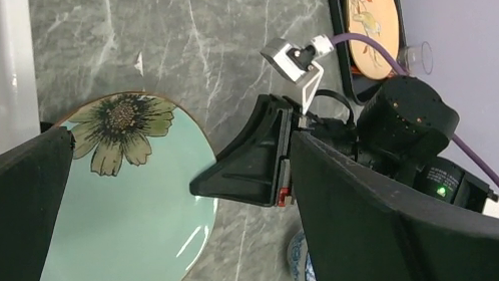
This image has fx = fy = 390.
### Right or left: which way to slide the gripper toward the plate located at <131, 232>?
Left.

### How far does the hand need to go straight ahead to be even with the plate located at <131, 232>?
Approx. 0.045 m.

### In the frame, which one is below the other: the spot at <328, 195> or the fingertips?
The spot at <328, 195>.

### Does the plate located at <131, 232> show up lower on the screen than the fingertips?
Yes.

